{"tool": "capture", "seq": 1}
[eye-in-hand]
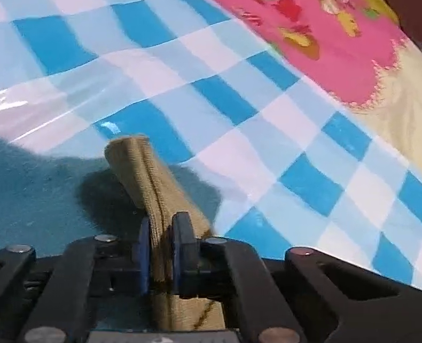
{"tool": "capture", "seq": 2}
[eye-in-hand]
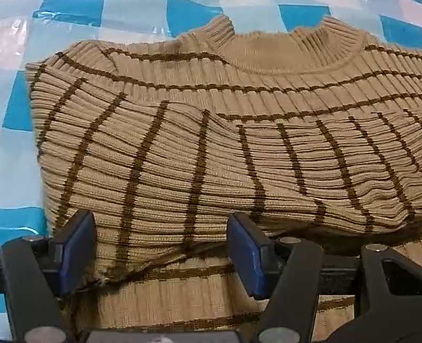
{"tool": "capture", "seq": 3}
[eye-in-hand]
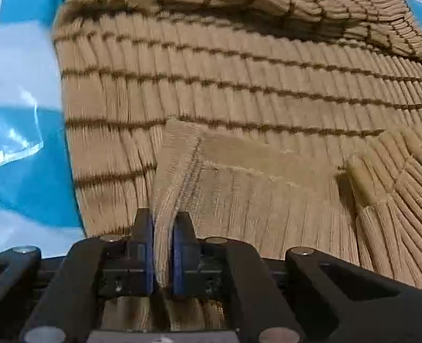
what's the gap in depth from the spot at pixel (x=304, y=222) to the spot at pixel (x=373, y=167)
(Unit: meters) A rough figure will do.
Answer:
0.04m
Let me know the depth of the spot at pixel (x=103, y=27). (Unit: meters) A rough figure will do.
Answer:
0.20m
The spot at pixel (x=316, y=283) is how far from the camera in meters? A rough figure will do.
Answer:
0.08m
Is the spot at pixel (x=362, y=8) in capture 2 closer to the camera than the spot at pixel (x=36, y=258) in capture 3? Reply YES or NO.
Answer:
NO
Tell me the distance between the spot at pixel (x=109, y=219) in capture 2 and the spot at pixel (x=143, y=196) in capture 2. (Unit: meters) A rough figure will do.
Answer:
0.02m
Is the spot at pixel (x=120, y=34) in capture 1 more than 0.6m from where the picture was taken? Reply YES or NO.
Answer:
NO
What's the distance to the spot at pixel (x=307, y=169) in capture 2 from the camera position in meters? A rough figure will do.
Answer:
0.21m
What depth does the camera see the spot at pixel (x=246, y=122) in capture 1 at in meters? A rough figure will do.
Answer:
0.33m
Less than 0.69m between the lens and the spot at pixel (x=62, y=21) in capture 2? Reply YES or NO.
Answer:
YES
